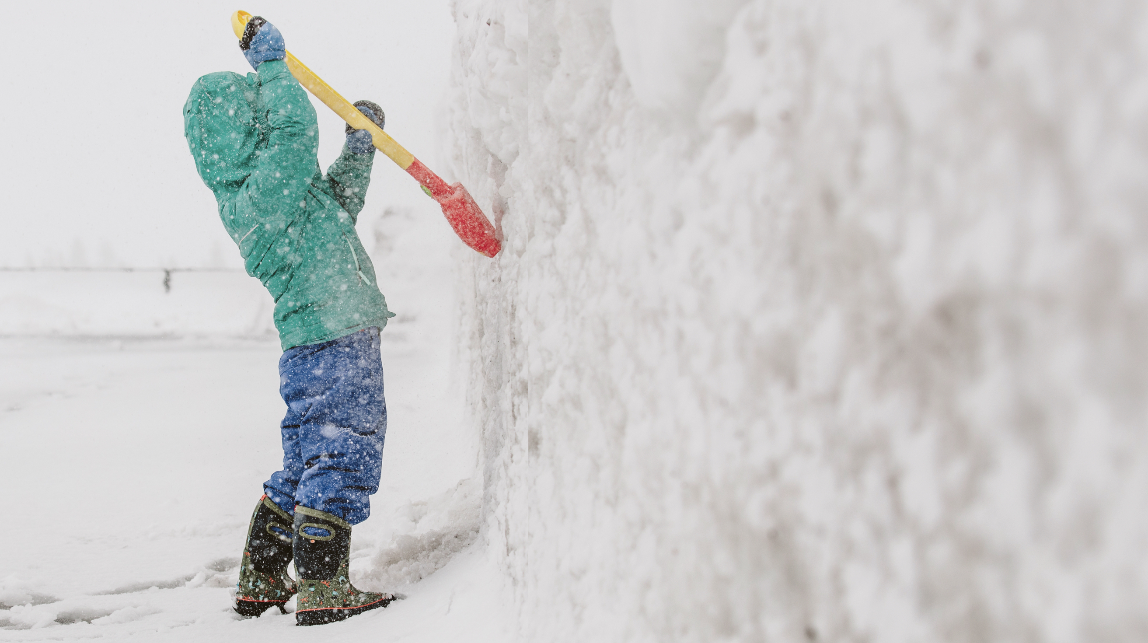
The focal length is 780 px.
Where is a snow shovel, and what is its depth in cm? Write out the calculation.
Location: (399, 154)
Edge pixels: (235, 12), (500, 248)
Size in the image = sqrt((500 - 235)**2 + (248 - 12)**2) = 355 px
Real size ~ 69.6 cm
Depth = focal length * real size / size in the image = 780 * 69.6 / 355 = 152.9 cm
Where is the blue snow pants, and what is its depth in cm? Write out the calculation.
Location: (332, 426)
Edge pixels: (322, 509), (341, 339)
Size in the image = sqrt((341 - 322)**2 + (509 - 339)**2) = 171 px
Real size ~ 32.0 cm
Depth = focal length * real size / size in the image = 780 * 32.0 / 171 = 146.0 cm
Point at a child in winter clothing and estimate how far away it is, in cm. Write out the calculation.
Location: (308, 319)
Edge pixels: (262, 21), (335, 618)
Size in the image = sqrt((335 - 262)**2 + (618 - 21)**2) = 601 px
Real size ~ 114.2 cm
Depth = focal length * real size / size in the image = 780 * 114.2 / 601 = 148.2 cm
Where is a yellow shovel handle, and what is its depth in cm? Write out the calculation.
Location: (334, 101)
Edge pixels: (231, 16), (410, 163)
Size in the image = sqrt((410 - 231)**2 + (163 - 16)**2) = 232 px
Real size ~ 45.8 cm
Depth = focal length * real size / size in the image = 780 * 45.8 / 232 = 154.0 cm
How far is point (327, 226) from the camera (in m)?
1.523
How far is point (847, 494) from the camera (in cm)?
61.5
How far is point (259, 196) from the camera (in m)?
1.428
